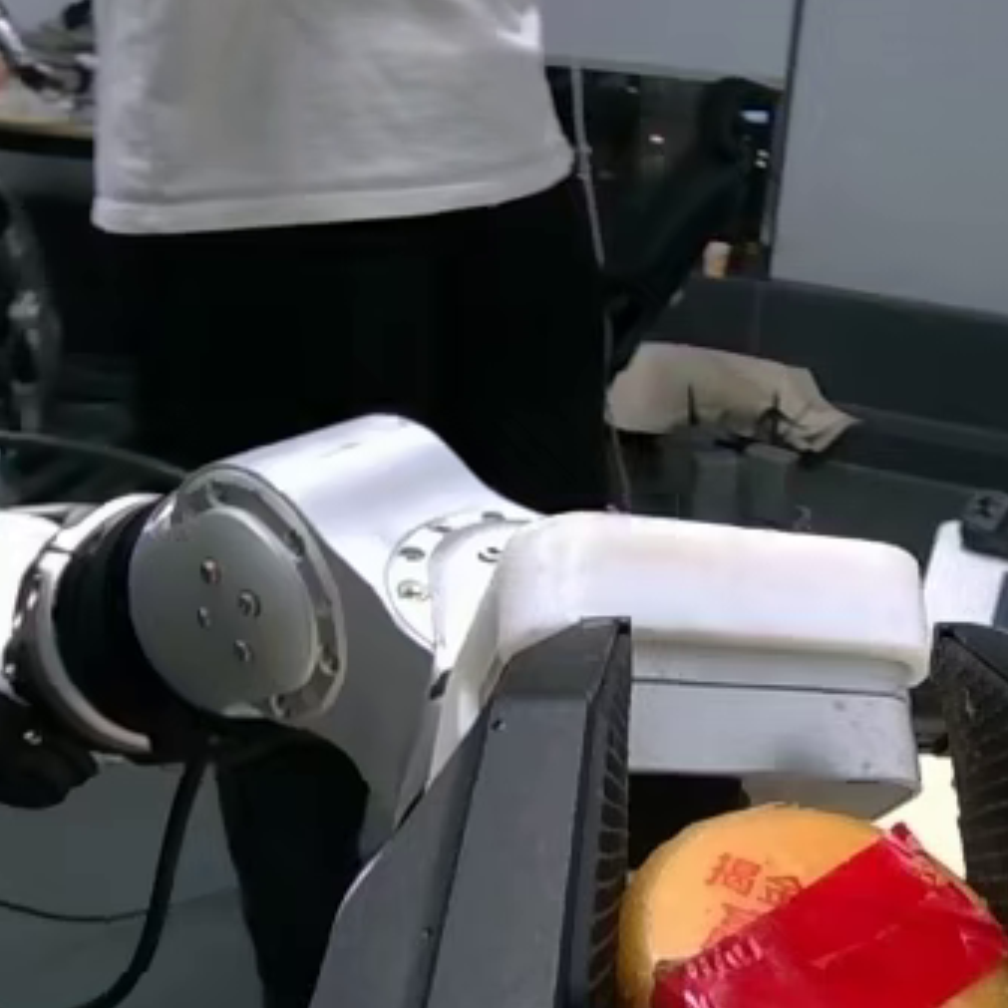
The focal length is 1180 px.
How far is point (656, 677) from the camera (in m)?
0.109
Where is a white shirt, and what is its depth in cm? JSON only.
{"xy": [315, 1], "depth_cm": 77.2}
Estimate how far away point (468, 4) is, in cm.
80.8
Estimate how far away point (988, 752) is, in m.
0.083
